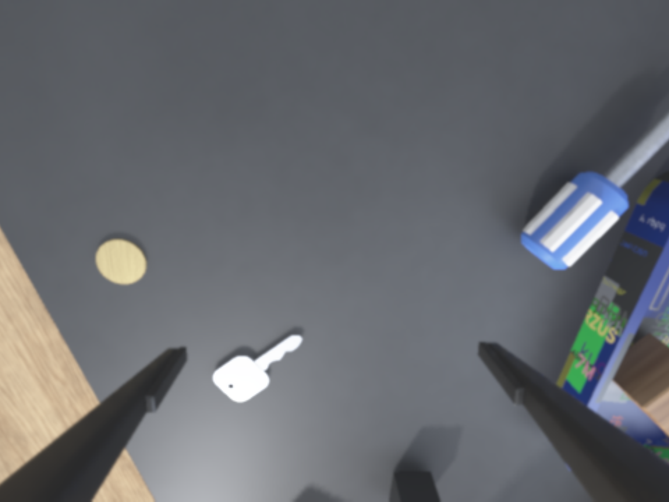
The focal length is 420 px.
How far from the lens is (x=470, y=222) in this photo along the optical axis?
0.713ft

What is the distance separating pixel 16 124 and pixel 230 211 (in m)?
0.099

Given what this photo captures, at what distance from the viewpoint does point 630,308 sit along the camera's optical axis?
0.215 metres

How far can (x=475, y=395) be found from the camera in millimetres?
259

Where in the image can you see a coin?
(121, 261)

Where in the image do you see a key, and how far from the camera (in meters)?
(251, 370), 0.236 meters

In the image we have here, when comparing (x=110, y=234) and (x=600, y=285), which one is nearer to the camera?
(x=110, y=234)

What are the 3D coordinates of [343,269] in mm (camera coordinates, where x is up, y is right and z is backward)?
(-10, 5, -222)

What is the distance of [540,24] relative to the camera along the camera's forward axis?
0.610ft

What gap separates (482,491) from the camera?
11.40 inches

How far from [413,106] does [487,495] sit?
0.264m

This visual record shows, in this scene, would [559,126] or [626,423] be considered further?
[626,423]

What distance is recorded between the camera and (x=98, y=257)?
207mm

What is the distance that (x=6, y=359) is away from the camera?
3.823 feet

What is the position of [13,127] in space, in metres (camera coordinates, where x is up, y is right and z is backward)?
(0.054, -0.142, -0.185)

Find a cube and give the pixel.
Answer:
[666,385]

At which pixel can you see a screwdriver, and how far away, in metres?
(604, 194), 0.190 metres

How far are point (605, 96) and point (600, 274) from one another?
9.4 centimetres

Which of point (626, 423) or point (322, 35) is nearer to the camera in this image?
point (322, 35)

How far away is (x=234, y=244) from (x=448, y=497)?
22.8cm

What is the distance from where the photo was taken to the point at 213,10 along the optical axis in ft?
0.573
